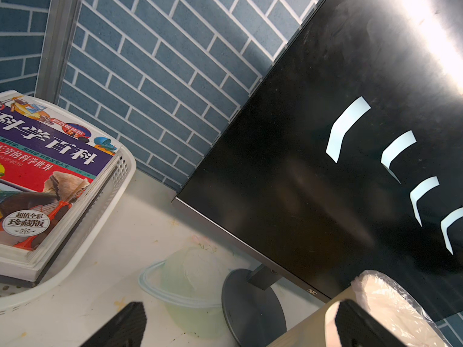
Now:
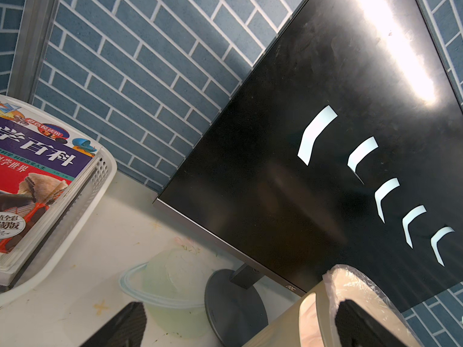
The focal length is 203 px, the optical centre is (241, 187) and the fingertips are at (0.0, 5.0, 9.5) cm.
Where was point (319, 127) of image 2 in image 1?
[350, 120]
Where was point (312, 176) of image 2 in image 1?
[341, 175]
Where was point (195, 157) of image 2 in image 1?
[214, 155]
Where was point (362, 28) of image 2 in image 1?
[404, 7]
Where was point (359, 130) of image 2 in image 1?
[395, 123]
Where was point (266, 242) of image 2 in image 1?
[286, 244]
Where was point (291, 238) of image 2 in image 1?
[313, 240]
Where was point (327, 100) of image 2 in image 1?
[359, 91]
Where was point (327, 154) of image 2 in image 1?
[358, 150]
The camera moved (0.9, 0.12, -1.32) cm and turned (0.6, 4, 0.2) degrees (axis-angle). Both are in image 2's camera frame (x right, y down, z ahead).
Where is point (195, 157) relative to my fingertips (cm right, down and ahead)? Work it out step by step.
In image 1: (214, 155)
Lens distortion: small
Corrected for the turn = (214, 155) rotated by (-0.6, -4, -0.2) degrees = (199, 157)
Parallax in x = 199 - 195 = 4 px, too small to triangulate
Depth by eye ≈ 26.1 cm
Right of the camera ≈ -5.9 cm
Down from the camera ≈ -3.5 cm
From the fingertips = (right, down, depth) - fingertips = (-5.9, -3.5, 26.1) - (0.0, 5.0, 9.5) = (-5.9, -8.5, 16.6) cm
If I closed now, would that point be between the fingertips? no
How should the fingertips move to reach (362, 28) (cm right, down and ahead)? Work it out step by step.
In image 1: (404, 7)
Lens distortion: small
Corrected for the turn = (404, 7) rotated by (-0.6, -4, -0.2) degrees = (380, 19)
Parallax in x = 380 - 362 = 18 px
Pixels from centre = 380 - 241 = 139 px
Depth = (focal length * move right - pixels from centre * move ahead) / parallax = (203 * 0.9 - 139 * (-1.32)) / 18 = (182.7 - (-183.48)) / 18 = 366.18 / 18 = 20.3 cm
Right of the camera ≈ 12.1 cm
Down from the camera ≈ -14.8 cm
From the fingertips = (right, down, depth) - fingertips = (12.1, -14.8, 20.3) - (0.0, 5.0, 9.5) = (12.1, -19.8, 10.8) cm
If I closed now, would that point be between the fingertips? no
